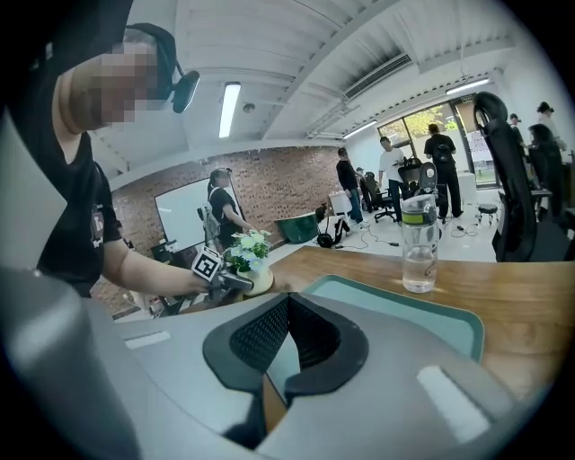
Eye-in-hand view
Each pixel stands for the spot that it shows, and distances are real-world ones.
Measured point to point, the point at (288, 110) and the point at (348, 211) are 3.141 m apart.
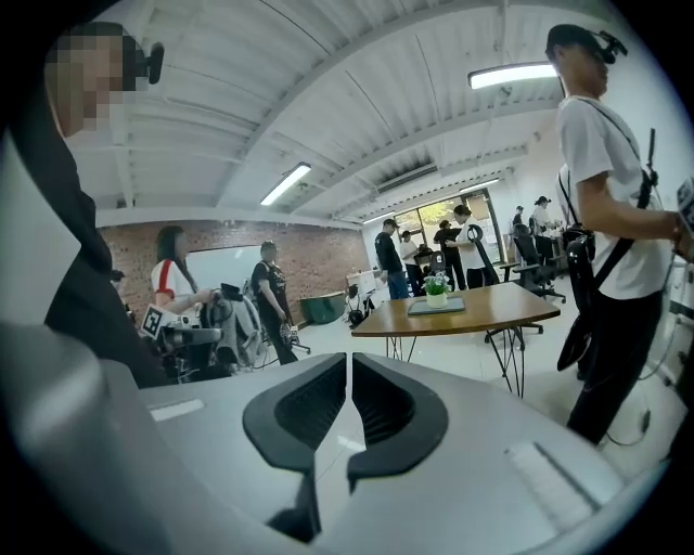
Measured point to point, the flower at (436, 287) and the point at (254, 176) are 3.015 m apart.
